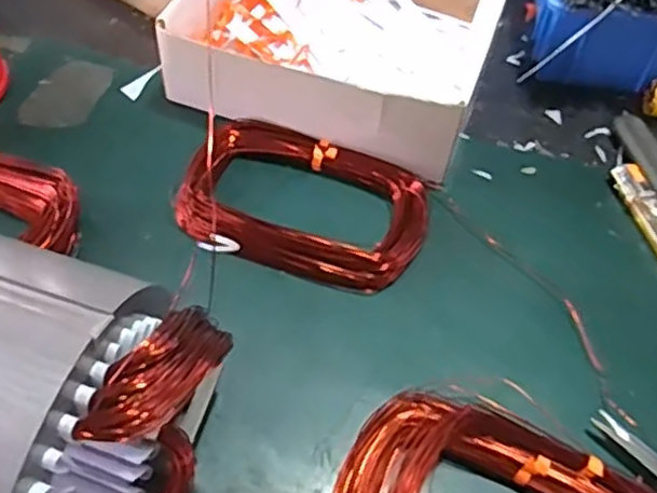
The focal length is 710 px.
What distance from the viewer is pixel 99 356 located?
0.248 m

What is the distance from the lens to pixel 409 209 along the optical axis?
50.6 cm

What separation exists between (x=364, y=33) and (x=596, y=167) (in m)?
0.211

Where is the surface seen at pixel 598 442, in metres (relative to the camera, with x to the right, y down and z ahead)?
(0.152, 0.110, 0.443)

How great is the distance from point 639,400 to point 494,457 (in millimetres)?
106

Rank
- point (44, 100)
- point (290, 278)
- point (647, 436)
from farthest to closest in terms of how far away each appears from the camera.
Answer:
point (44, 100), point (290, 278), point (647, 436)

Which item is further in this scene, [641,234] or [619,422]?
[641,234]

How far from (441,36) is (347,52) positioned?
84 mm

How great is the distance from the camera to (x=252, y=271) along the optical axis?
49.2 cm

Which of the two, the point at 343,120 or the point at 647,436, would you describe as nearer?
the point at 647,436

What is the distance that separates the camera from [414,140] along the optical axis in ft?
1.713

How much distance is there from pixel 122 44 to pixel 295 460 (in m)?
0.409

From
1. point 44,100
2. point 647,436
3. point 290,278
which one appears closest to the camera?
point 647,436

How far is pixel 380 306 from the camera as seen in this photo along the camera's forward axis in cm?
48.9

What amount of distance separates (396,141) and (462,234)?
81 millimetres

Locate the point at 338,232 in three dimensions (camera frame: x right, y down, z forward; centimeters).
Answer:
(0.5, -1.2, 52.0)

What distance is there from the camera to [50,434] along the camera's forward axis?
22.8 centimetres

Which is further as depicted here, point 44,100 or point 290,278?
point 44,100

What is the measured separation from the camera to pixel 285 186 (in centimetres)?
54.1

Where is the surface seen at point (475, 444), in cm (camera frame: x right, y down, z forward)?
(7.8, 10.7, 41.5)

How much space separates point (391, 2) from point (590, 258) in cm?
27.0

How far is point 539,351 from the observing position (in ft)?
1.563

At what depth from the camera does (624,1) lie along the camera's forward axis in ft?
1.797
